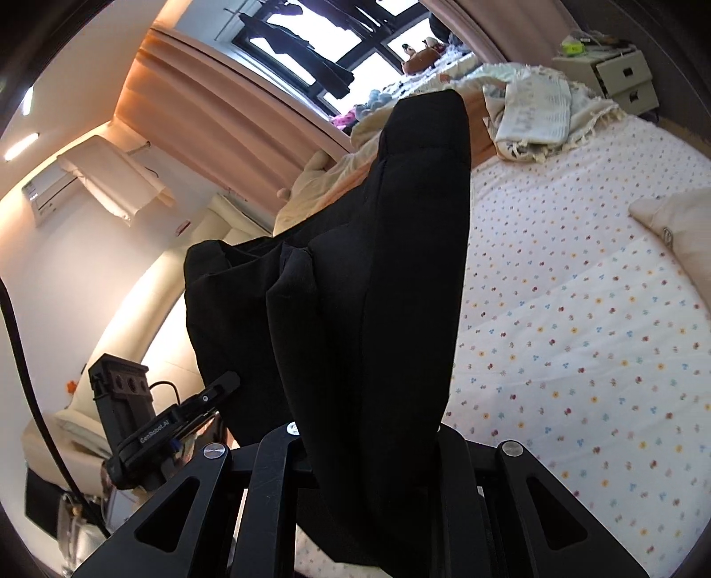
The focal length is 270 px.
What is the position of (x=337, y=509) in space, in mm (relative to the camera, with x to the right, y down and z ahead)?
(-7, 71, 76)

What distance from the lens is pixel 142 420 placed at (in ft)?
0.642

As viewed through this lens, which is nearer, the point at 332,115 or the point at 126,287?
the point at 126,287

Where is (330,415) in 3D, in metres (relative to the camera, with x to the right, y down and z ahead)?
(-0.008, 0.033, 0.078)

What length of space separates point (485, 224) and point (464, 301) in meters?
0.179

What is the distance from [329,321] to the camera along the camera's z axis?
85 millimetres

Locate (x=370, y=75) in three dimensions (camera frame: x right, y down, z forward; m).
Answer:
(0.104, -1.969, 1.734)

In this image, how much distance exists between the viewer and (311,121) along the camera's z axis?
129.8cm

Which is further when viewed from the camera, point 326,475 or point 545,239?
point 545,239

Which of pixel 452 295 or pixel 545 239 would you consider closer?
pixel 452 295

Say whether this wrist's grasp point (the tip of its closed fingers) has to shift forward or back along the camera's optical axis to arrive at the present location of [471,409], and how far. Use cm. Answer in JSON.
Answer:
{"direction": "forward", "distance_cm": 15.8}

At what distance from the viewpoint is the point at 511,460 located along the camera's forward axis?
64mm

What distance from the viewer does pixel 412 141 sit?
2.94 inches

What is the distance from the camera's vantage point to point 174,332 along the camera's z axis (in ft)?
3.950

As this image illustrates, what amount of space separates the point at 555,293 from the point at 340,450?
336mm

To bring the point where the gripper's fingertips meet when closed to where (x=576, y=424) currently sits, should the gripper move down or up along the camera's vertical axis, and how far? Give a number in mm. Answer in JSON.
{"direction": "down", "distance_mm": 78}

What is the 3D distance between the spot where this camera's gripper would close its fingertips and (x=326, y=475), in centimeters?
5.9

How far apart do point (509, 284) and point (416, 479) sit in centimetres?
35.5

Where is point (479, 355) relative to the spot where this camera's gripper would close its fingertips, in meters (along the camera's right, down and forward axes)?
(0.154, 0.027, 0.194)

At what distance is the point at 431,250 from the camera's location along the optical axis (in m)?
0.073

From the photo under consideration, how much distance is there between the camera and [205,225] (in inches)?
64.37

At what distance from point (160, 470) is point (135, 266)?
63.47 inches

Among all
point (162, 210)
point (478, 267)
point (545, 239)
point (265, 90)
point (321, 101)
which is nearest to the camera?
point (545, 239)

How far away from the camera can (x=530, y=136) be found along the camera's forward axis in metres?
0.429

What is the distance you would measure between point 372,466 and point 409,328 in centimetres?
4.4

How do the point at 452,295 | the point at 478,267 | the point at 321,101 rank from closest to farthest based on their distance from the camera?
the point at 452,295
the point at 478,267
the point at 321,101

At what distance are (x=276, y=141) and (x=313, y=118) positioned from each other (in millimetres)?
312
